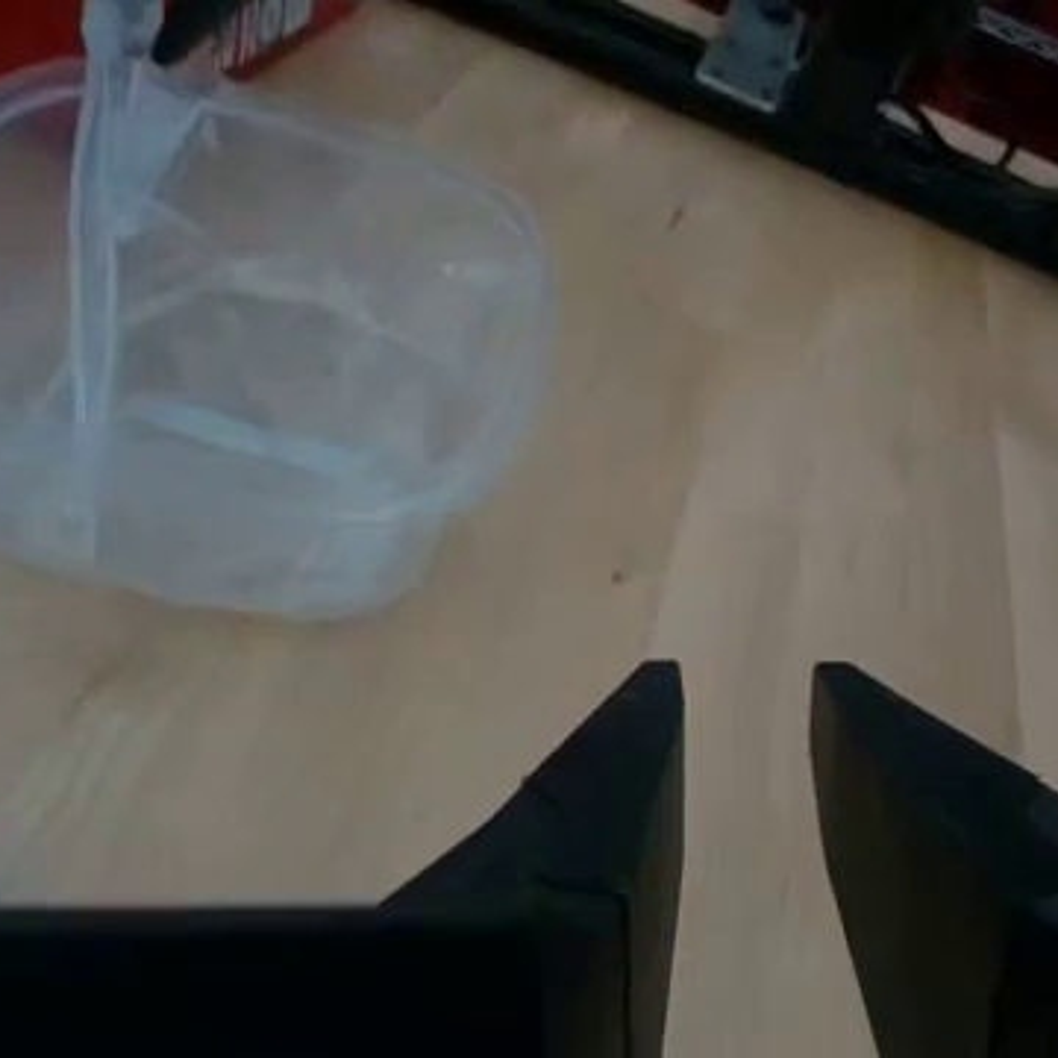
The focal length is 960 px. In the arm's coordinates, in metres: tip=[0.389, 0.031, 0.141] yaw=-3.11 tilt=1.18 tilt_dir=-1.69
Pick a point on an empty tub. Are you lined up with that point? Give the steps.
Empty tub: pixel (163, 351)
Going straight down, the gripper lands: below the picture
Error right in the picture ~ -0.137 m
Error up in the picture ~ 0.195 m
Picture right, in the arm's axes = (cos(yaw), sin(yaw)) = (cos(-3.11), sin(-3.11)) = (-1.000, -0.032)
Picture up, in the arm's axes = (-sin(yaw), cos(yaw)) = (0.032, -1.000)
Move = error right * picture right + error up * picture up = -0.137 * (-1.000, -0.032) + 0.195 * (0.032, -1.000) = (0.143, -0.191) m
New position = tip + move = (0.389, 0.031) + (0.143, -0.191) = (0.532, -0.160) m
Length of the move = sqrt(0.143**2 + (-0.191)**2) = 0.239 m
Lined up (within 0.02 m)? 0.239 >= 0.02, so no
